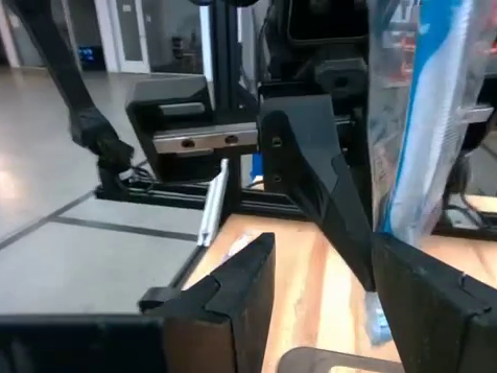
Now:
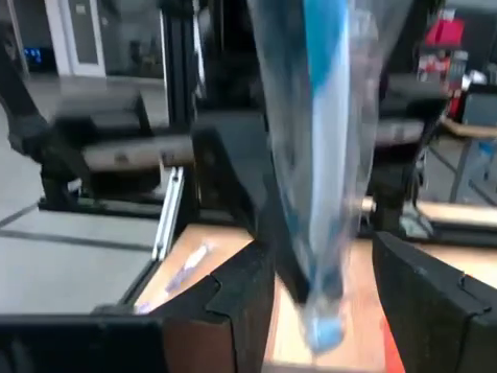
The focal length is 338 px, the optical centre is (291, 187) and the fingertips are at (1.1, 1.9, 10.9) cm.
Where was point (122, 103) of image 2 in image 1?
[190, 89]
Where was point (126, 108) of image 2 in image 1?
[193, 94]
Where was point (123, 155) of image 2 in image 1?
[190, 140]
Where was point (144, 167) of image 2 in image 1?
[209, 152]
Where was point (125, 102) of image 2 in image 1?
[193, 88]
